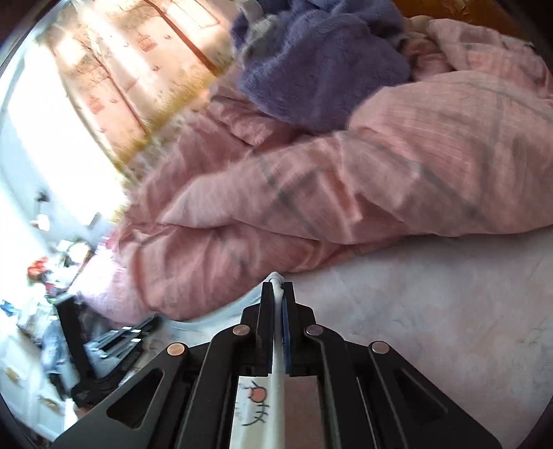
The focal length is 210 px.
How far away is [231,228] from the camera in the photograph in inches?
10.28

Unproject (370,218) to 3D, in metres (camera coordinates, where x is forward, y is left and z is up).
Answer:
(0.139, -0.066, 0.010)

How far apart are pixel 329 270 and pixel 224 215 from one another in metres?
0.122

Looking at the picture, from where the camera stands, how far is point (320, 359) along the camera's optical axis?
6.3 centimetres

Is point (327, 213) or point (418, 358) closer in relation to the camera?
point (418, 358)

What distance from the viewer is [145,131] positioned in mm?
907

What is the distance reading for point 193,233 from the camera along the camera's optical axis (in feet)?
0.975

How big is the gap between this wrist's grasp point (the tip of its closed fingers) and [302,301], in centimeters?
7.2

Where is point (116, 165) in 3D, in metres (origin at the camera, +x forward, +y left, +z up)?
(0.923, 0.918, 0.389)

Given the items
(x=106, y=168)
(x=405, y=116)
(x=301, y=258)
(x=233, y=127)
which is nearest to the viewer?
(x=405, y=116)

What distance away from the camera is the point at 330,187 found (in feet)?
0.516

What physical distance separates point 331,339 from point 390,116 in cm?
15.9

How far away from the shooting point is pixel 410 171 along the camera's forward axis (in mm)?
109

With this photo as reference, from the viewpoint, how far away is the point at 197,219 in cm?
26.6

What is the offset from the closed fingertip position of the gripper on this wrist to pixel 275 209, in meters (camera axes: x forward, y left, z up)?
(0.059, 0.002, 0.057)

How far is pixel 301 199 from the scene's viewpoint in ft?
0.575

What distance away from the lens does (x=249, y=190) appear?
20.0cm

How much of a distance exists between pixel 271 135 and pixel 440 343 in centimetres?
41.9

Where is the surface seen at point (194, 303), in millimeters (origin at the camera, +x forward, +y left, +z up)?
(242, 102, -89)

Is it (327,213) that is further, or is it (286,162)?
(286,162)

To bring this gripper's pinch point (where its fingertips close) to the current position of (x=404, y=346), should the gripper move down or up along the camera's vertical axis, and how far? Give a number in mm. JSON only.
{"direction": "down", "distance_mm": 41}

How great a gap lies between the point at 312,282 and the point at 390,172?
125mm

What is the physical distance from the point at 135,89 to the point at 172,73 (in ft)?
0.793

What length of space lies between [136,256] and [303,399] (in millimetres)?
366

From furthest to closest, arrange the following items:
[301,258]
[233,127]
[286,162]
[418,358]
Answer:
[233,127]
[301,258]
[286,162]
[418,358]

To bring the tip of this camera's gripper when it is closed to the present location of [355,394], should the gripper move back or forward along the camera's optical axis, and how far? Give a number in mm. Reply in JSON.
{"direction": "back", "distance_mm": 86}

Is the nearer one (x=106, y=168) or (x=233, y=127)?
(x=233, y=127)
